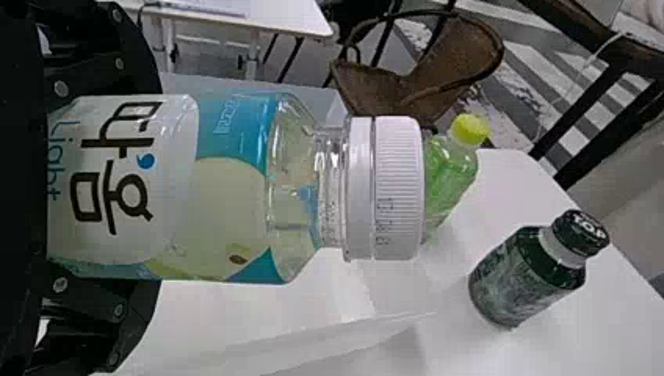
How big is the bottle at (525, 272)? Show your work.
True span ≈ 13.3 cm
Edge pixels: (474, 304), (601, 226)
Span in pixels = √((601 − 474)² + (304 − 226)²) = 149 px
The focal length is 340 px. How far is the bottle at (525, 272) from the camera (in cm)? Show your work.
Distance = focal length × true span ÷ span in pixels = 340 × 13.3 ÷ 149 = 30.3 cm
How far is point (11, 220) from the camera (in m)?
0.071
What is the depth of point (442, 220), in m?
0.351
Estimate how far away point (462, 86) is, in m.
1.165
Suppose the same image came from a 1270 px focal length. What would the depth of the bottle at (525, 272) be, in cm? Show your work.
Distance = focal length × true span ÷ span in pixels = 1270 × 13.3 ÷ 149 = 113.4 cm
